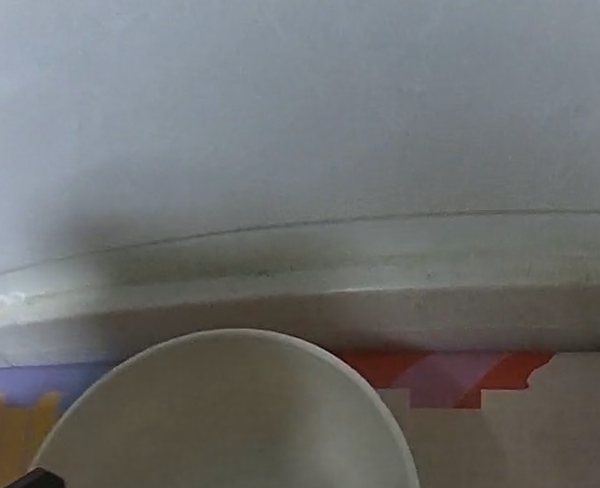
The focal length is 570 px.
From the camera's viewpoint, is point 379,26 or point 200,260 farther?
point 200,260

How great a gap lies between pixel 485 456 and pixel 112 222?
15.3 cm

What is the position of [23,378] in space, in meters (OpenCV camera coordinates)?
(-0.136, 0.055, 0.250)

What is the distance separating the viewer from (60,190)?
19.5cm

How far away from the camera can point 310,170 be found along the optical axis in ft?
0.57

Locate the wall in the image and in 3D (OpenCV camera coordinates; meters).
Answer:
[398,85], at (0.025, -0.043, 0.149)

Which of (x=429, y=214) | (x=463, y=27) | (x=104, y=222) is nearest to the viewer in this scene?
(x=463, y=27)

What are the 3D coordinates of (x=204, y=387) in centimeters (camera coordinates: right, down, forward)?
(-2.9, 4.1, 16.4)

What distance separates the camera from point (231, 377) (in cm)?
16.1

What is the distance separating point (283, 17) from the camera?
141 mm

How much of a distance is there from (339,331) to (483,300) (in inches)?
2.05

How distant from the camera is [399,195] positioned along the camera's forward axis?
174 millimetres

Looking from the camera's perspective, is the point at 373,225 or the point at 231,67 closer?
the point at 231,67

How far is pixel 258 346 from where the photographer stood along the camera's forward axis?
0.514ft

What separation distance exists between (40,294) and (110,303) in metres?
0.04

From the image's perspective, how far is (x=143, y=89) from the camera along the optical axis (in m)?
0.16

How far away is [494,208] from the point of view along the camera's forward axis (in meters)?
0.17
